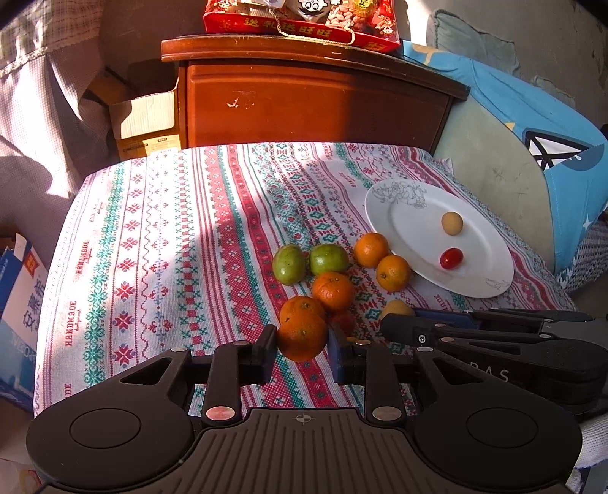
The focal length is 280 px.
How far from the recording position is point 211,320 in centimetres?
20.0

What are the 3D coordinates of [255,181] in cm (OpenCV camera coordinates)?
(-5.9, -9.6, 32.5)

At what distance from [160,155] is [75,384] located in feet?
0.947

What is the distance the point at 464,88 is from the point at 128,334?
58.7 cm

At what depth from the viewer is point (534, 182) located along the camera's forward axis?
1.014 ft

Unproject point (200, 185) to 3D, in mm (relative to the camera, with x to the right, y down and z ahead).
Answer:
(-124, -91, 309)

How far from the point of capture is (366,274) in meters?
0.257

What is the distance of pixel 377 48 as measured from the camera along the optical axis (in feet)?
1.604

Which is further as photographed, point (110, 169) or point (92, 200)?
point (110, 169)

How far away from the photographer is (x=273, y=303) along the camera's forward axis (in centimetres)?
21.8

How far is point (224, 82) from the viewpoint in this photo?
30.6 cm

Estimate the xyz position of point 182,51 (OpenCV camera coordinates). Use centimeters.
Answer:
(-14.6, -25.3, 24.6)

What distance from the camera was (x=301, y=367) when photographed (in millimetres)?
186

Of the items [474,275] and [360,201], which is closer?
[474,275]

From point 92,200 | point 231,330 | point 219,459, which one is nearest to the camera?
point 219,459

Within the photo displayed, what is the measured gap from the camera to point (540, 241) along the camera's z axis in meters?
0.315

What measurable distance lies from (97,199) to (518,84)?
0.620 meters

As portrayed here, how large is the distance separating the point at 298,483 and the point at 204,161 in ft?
1.184

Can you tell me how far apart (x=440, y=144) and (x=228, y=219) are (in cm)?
44.9

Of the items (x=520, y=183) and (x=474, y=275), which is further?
(x=520, y=183)

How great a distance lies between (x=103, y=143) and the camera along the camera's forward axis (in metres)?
0.391

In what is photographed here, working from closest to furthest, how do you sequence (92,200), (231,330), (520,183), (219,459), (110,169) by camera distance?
(219,459)
(231,330)
(92,200)
(110,169)
(520,183)

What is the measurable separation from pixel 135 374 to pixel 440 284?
0.245 meters
